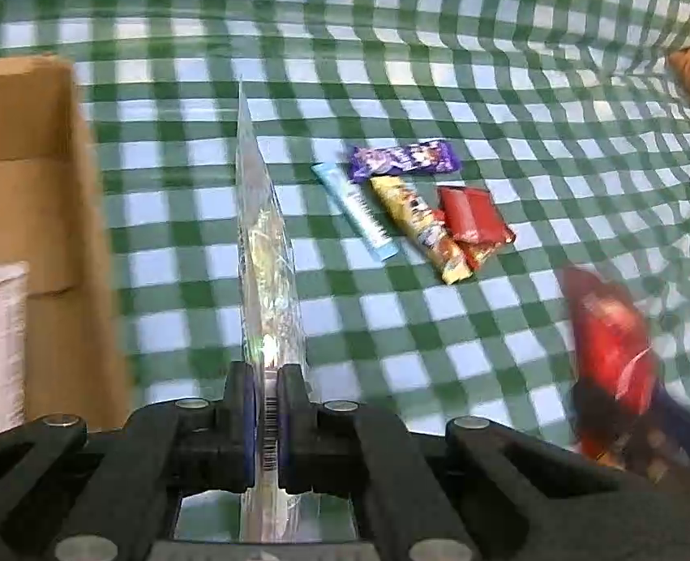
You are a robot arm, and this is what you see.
The spot at x=218, y=368 sits 0.426 metres from the camera.
The spot at x=342, y=190 sits 0.548 metres from the camera.
The spot at x=229, y=335 sits 0.443 metres from the camera.
The spot at x=686, y=197 sits 0.713 metres from the camera.
The spot at x=255, y=324 sits 0.141 metres from the camera.
